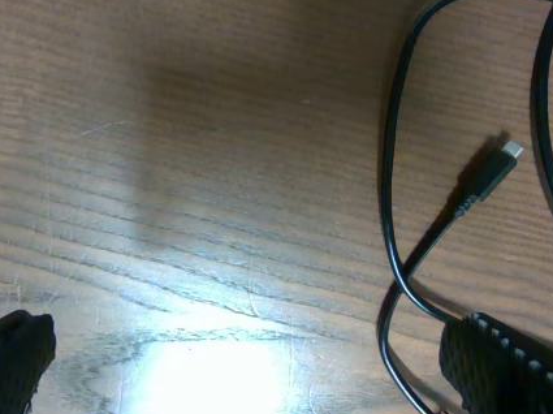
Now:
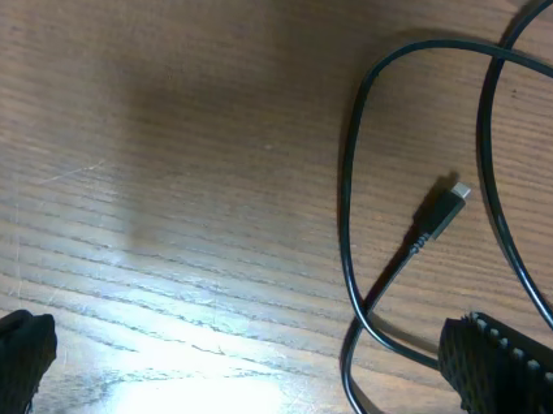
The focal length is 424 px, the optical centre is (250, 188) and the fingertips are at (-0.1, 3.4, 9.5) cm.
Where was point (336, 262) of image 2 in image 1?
[375, 224]
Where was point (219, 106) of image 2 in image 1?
[254, 57]
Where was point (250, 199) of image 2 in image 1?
[286, 157]
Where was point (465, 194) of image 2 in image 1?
[516, 154]
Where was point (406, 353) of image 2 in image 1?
[446, 319]
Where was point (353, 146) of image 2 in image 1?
[398, 101]
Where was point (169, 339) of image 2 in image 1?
[202, 299]
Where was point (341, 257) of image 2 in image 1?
[381, 220]
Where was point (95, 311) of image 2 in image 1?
[127, 270]
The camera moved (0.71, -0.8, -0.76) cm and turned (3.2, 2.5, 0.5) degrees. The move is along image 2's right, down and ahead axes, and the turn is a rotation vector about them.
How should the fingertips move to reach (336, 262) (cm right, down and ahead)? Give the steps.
Match in image 1: (375, 224)
Lens distortion: small
Without the rotation = (375, 224) rotated by (-3.2, -2.5, -0.5) degrees = (356, 246)
Parallax in x = 356 - 336 = 20 px
Pixels from centre = 356 - 250 = 106 px
Depth = (focal length * move right - pixels from centre * move ahead) / parallax = (424 * 0.71 - 106 * (-0.76)) / 20 = (301.04 - (-80.56)) / 20 = 381.6 / 20 = 19.1 cm
Right of the camera = (x - centre x) * depth / focal length = (336 - 250) * 19.1 / 424 = 3.9 cm
Down from the camera = (y - centre y) * depth / focal length = (262 - 188) * 19.1 / 424 = 3.3 cm
Offset = (right, down, depth) - fingertips = (3.9, 3.3, 19.1) - (-0.1, 3.4, 9.5) = (4.0, -0.1, 9.6) cm
Is that point where the fingertips would close? no
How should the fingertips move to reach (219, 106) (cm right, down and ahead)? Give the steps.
Match in image 1: (254, 57)
Lens distortion: small
Without the rotation = (254, 57) rotated by (-3.2, -2.5, -0.5) degrees = (235, 83)
Parallax in y = 83 - 106 = -23 px
Pixels from centre = 83 - 188 = -105 px
Depth = (focal length * move down - pixels from centre * move ahead) / parallax = (424 * (-0.8) - (-105) * (-0.76)) / (-23) = (-339.2 - 79.8) / (-23) = -419 / (-23) = 18.2 cm
Right of the camera = (x - centre x) * depth / focal length = (219 - 250) * 18.2 / 424 = -1.3 cm
Down from the camera = (y - centre y) * depth / focal length = (106 - 188) * 18.2 / 424 = -3.5 cm
Offset = (right, down, depth) - fingertips = (-1.3, -3.5, 18.2) - (-0.1, 3.4, 9.5) = (-1.2, -6.9, 8.7) cm
Is that point where the fingertips would close? no
